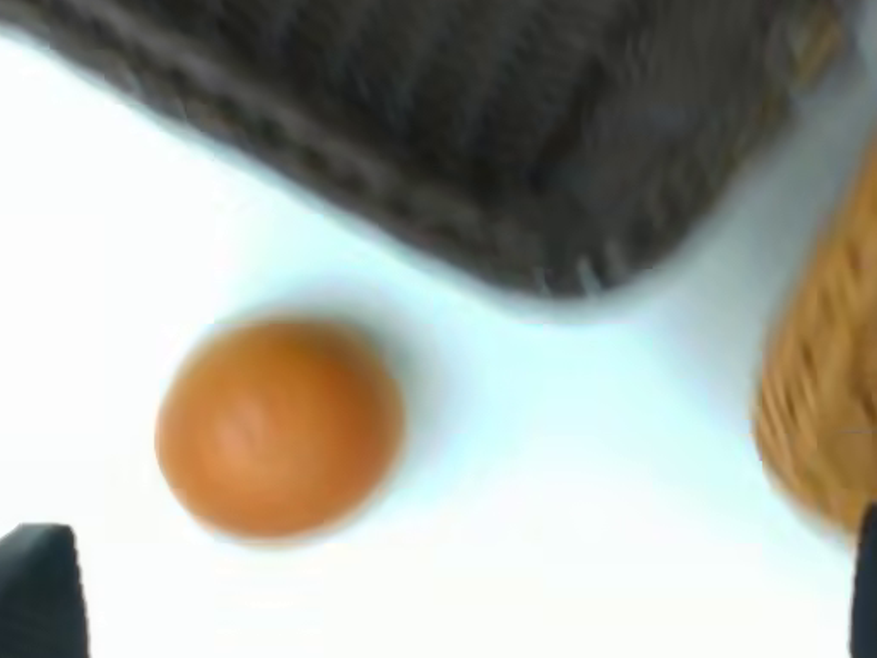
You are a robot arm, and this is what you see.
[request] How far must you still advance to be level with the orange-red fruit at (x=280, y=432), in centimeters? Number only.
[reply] 12.8
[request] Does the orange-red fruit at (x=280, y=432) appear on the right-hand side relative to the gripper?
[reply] No
